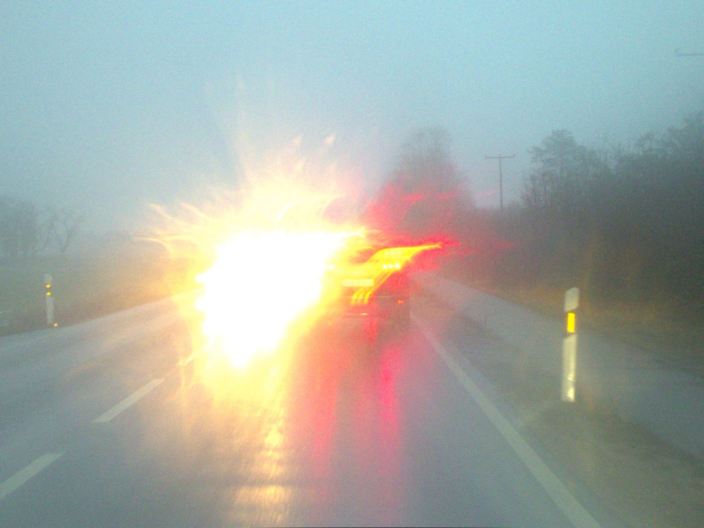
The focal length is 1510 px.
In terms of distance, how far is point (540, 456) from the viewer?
1091cm

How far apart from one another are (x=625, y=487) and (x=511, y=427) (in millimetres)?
2612

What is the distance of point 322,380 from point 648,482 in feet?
46.4

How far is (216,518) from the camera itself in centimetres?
826

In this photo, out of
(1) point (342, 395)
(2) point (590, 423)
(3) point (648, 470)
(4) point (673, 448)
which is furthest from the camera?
(1) point (342, 395)

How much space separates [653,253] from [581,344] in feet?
62.7

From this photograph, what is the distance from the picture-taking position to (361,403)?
24.2 meters

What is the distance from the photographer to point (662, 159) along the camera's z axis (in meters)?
34.2

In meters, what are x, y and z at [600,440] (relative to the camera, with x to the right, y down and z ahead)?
(2.11, 1.49, 12.79)

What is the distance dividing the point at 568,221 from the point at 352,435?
22.9 meters

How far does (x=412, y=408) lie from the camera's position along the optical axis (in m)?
24.3

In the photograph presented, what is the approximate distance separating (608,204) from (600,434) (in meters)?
23.0

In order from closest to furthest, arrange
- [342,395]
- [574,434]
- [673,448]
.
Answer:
[673,448] < [574,434] < [342,395]

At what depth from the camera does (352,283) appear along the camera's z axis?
955 inches

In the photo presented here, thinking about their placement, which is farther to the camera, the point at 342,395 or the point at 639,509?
the point at 342,395

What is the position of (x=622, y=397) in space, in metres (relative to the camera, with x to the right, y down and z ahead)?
(2.57, 1.26, 14.27)

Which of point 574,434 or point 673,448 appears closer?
point 673,448

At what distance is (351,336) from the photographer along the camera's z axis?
80.0 ft

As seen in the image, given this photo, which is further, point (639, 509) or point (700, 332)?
point (700, 332)

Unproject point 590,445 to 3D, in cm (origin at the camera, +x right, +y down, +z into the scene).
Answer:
(187, 141, 1182)

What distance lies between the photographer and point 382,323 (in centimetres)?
2440

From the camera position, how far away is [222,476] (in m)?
9.58

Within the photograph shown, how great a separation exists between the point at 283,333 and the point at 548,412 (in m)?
10.6
